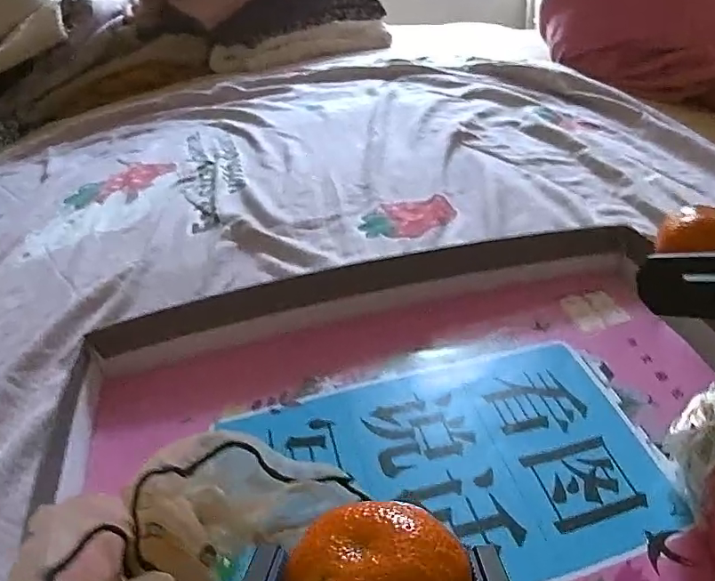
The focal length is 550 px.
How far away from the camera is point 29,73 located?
3.191 feet

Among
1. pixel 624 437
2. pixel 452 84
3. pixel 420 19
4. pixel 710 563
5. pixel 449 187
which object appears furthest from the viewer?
pixel 420 19

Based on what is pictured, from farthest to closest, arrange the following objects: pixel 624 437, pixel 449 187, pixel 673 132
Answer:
pixel 673 132 → pixel 449 187 → pixel 624 437

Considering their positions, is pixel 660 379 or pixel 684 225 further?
pixel 660 379

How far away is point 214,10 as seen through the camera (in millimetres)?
977

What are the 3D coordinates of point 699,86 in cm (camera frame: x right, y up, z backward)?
(47.5, 32.5, -64.6)

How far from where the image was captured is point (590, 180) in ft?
1.37

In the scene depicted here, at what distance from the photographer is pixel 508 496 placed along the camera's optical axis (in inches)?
6.95

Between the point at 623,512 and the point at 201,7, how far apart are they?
1121mm

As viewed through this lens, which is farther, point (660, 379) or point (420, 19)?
point (420, 19)

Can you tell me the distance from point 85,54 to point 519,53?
864 millimetres

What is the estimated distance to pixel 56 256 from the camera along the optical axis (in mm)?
390

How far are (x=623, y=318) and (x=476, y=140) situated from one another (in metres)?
0.28

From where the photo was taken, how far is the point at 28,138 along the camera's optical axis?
3.135 ft

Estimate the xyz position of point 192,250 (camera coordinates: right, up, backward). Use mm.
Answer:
(-112, 30, -365)

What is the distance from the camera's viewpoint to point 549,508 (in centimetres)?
16.9

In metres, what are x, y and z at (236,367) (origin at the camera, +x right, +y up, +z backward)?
(-0.058, -0.036, -0.256)

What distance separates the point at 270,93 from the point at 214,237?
412 millimetres

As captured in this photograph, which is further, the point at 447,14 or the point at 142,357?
the point at 447,14

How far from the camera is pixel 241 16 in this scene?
1008mm

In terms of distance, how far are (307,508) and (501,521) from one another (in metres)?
0.07

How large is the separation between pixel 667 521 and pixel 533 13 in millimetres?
3026

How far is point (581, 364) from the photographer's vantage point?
233 millimetres
